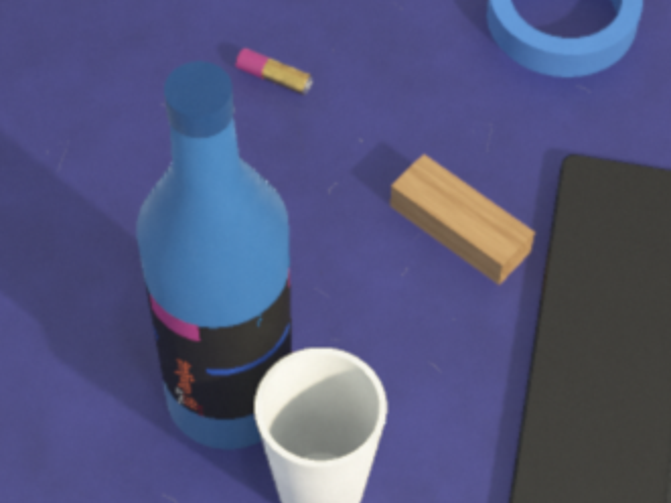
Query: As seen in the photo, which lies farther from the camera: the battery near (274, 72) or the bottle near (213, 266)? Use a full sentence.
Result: Of the battery near (274, 72) and the bottle near (213, 266), the one sitting further away is the battery.
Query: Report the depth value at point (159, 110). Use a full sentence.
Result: From where the picture was taken, point (159, 110) is about 1093 millimetres away.
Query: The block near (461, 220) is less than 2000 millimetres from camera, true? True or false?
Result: true
